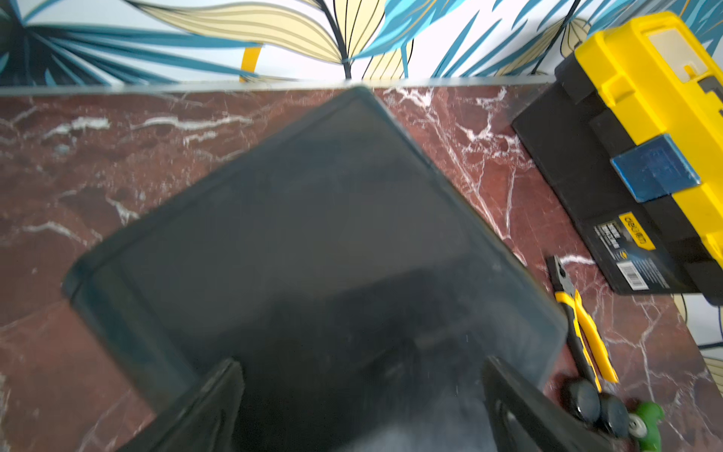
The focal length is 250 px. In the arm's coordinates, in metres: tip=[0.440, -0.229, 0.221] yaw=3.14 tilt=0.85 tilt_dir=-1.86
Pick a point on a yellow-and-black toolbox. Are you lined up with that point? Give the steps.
Yellow-and-black toolbox: at (645, 117)
Where the gripper would land if it went straight down: (349, 360)
Offset right in the image ≈ 0.377 m
Offset up in the image ≈ 0.231 m
Image right, in the arm's axes = (cos(yaw), sin(yaw)) = (cos(3.14), sin(3.14)) = (-1.000, 0.002)
Image up, in the arm's axes = (-sin(yaw), cos(yaw)) = (-0.002, -1.000)
Move = offset right × image right + offset up × image up = 0.377 × (-1.000, 0.002) + 0.231 × (-0.002, -1.000) = (-0.377, -0.230) m
Goal = tip + move = (0.440, -0.229) + (-0.377, -0.230) = (0.063, -0.459) m
Length of the move = √((-0.377)² + (-0.230)²) = 0.442 m
Lined up (within 0.02 m)? 0.442 ≥ 0.02, so no
